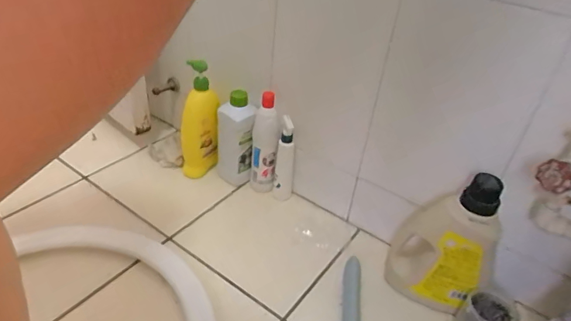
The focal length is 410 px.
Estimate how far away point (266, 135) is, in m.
0.924
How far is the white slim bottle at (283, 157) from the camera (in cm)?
95.2
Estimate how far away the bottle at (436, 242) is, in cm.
71.0
